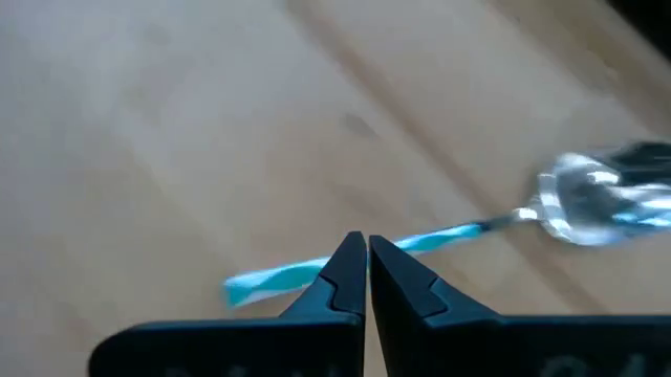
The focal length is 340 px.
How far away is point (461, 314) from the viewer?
0.059 metres

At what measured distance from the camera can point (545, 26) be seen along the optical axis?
13.8cm

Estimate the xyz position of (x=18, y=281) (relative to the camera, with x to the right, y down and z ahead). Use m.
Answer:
(-0.140, 0.040, 0.146)

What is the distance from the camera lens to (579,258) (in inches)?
5.36

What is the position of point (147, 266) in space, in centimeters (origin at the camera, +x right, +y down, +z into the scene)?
(-8.3, 3.3, 14.4)

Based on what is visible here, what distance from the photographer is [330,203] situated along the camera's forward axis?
141mm

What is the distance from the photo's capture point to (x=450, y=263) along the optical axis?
0.454 ft

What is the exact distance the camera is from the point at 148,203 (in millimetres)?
144

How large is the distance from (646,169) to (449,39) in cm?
9.4

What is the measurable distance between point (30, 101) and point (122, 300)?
9.5 centimetres

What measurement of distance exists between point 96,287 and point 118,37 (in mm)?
108

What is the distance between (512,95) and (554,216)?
2.03 inches

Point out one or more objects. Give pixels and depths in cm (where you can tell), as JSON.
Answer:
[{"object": "light blue handle", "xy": [316, 268]}, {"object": "shiny bowl", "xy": [587, 204], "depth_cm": 13.5}]

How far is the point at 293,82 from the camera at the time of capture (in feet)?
0.468

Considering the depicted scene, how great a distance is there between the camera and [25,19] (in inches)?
5.83
